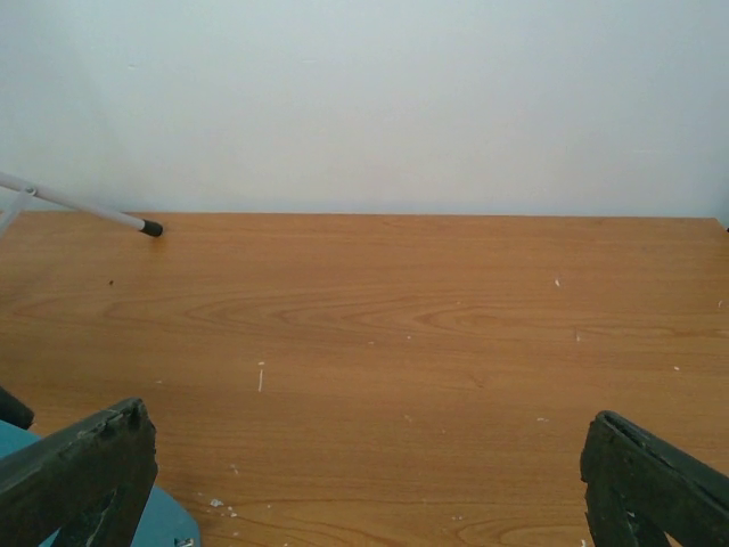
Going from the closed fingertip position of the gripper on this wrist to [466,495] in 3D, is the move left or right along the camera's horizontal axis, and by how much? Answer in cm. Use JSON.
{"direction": "right", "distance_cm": 6.9}

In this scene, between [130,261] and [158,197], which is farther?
[158,197]

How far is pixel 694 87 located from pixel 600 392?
33.9 centimetres

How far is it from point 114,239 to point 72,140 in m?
0.146

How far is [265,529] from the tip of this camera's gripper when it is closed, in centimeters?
25.2

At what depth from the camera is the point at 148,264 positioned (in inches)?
21.11

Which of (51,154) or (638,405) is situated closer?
(638,405)

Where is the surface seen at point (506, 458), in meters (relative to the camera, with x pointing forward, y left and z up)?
(0.321, -0.103, -0.136)

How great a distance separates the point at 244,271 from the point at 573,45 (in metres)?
0.424

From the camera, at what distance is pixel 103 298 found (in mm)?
494

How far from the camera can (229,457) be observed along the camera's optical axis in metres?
0.336

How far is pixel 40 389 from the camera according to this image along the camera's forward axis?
15.73 inches

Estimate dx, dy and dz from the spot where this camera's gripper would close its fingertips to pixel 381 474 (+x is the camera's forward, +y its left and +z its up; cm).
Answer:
(22.4, -1.1, -11.3)

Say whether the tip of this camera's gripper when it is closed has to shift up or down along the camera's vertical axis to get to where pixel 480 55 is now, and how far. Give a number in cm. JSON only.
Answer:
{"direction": "up", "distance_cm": 25.8}

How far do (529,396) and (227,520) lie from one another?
0.245m

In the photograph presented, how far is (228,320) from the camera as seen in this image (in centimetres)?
45.3

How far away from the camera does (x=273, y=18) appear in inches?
18.38

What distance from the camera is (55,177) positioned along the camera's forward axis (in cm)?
63.2

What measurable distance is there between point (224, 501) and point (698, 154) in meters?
0.588

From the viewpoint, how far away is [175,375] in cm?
40.2

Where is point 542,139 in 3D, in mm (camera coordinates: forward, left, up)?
(509, -205, 151)

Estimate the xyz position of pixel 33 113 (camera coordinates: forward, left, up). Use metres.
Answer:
(0.573, 0.430, 0.205)

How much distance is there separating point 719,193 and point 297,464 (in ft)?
1.829

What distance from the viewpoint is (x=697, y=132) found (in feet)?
1.582

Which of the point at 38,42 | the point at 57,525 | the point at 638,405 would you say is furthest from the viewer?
the point at 38,42

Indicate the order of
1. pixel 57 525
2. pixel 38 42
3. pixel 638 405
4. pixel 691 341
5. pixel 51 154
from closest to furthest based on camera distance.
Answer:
pixel 57 525, pixel 638 405, pixel 691 341, pixel 38 42, pixel 51 154
